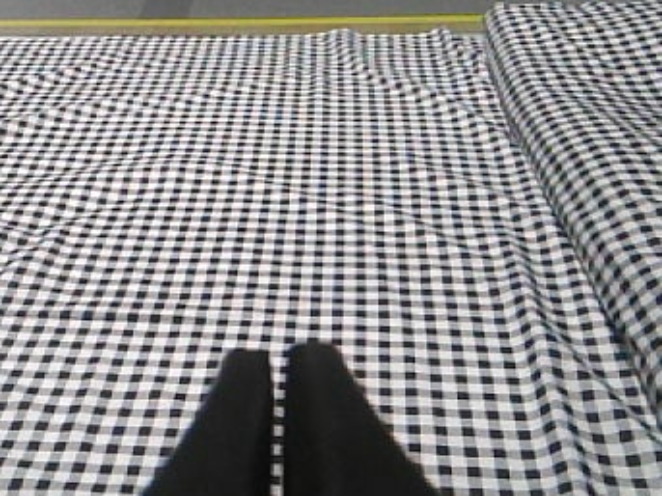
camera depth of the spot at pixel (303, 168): 1.098 m
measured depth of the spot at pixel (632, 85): 1.152 m
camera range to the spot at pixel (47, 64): 1.373 m
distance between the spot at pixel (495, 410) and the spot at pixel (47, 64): 0.905 m
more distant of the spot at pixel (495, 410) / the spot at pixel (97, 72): the spot at pixel (97, 72)
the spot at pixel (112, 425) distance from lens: 0.746 m
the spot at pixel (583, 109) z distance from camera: 1.094 m
